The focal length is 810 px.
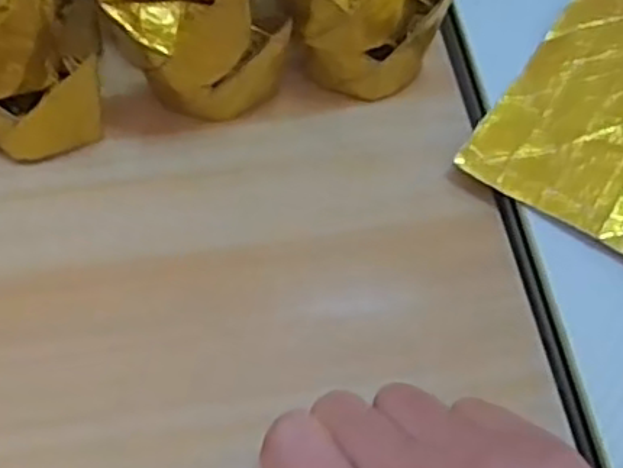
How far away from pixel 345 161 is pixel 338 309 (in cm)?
6.0

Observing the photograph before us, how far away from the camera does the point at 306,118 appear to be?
0.32 meters

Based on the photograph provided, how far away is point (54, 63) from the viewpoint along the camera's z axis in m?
0.29

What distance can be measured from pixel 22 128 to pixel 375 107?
5.24 inches

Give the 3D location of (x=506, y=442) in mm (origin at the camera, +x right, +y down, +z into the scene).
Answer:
(54, 58, 227)

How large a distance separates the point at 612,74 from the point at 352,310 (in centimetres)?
13.8

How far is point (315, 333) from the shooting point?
274 millimetres

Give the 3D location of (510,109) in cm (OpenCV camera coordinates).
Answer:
(7.7, -4.8, 31.2)

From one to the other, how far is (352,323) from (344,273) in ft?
0.06

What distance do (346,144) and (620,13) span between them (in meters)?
0.12

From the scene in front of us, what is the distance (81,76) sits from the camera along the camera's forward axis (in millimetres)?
276

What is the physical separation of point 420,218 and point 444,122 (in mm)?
45

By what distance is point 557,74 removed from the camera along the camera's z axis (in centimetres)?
31.8

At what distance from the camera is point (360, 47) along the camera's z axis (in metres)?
0.30

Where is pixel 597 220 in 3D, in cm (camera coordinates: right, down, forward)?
(10.0, -0.5, 28.3)

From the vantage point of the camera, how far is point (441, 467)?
0.22m

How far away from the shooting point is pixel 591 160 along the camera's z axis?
0.29m

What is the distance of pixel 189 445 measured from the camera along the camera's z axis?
0.25 metres
